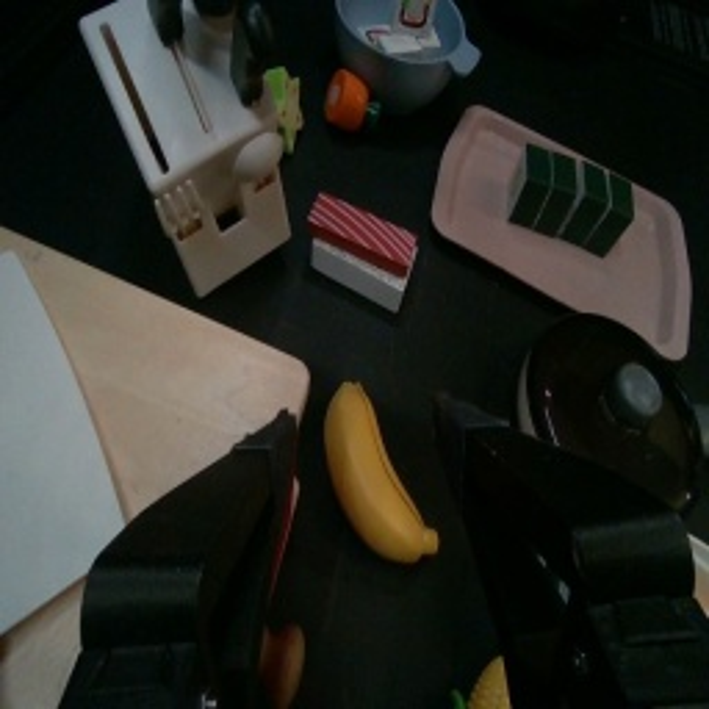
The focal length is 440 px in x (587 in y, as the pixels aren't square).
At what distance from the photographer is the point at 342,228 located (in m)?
0.304

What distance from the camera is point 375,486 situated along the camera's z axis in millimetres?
237

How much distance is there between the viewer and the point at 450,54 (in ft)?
1.276

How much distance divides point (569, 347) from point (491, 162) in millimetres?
187

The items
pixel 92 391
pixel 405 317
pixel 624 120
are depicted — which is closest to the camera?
pixel 92 391

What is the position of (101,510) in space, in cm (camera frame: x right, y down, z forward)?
(-7.7, 3.5, 12.9)

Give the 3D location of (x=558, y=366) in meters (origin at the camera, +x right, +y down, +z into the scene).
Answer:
(0.130, 0.004, 0.278)

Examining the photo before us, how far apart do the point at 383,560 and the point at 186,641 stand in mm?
197

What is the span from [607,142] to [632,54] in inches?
6.42

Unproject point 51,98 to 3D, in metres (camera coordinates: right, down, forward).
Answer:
(-0.257, -0.164, 0.362)

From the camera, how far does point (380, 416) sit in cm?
29.0

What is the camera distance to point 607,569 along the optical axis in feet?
0.233

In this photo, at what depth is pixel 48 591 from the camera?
0.382 feet

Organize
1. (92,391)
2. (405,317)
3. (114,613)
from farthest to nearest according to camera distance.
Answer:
(405,317), (92,391), (114,613)

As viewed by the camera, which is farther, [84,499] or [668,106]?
[668,106]

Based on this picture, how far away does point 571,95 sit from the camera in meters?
0.484

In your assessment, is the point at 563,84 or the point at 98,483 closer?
the point at 98,483

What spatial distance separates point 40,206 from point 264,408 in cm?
27.6

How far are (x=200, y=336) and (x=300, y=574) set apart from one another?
0.428 feet

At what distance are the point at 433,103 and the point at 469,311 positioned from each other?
7.67 inches

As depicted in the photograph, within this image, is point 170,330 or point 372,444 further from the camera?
point 372,444

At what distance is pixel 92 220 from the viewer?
31.9 cm

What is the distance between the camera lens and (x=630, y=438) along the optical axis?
261 millimetres
